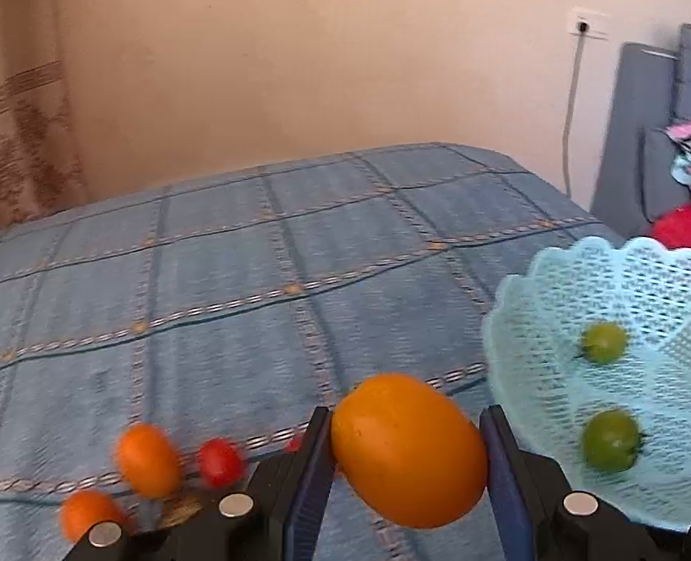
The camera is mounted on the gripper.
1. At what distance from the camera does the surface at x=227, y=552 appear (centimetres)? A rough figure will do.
Its depth is about 6 centimetres.
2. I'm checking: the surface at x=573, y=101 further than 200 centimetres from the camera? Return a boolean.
False
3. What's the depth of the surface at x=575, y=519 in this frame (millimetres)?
Roughly 62 millimetres.
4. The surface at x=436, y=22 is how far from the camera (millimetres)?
Maybe 1021 millimetres.
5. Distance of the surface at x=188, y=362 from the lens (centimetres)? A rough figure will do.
I'd say 28 centimetres.
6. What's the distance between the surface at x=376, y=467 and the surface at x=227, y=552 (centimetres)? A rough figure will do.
Just about 4 centimetres.
